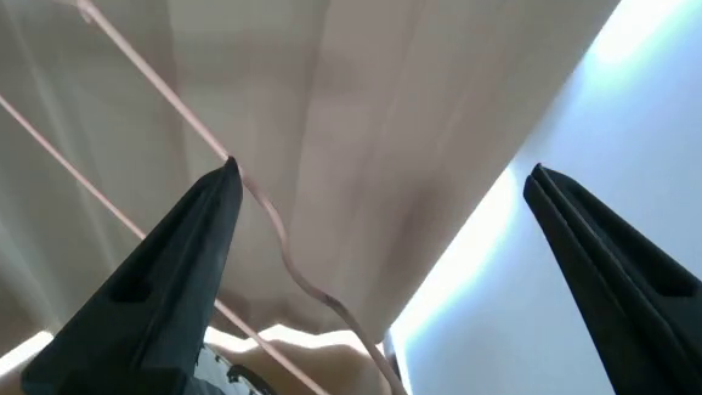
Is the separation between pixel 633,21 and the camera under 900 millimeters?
yes
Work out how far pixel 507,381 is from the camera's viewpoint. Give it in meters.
0.708 meters
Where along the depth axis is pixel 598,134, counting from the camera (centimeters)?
56.7 centimeters
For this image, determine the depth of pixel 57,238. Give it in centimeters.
68.0 centimeters
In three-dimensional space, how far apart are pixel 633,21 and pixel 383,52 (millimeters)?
309 millimeters
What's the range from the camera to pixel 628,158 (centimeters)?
53.8 centimeters
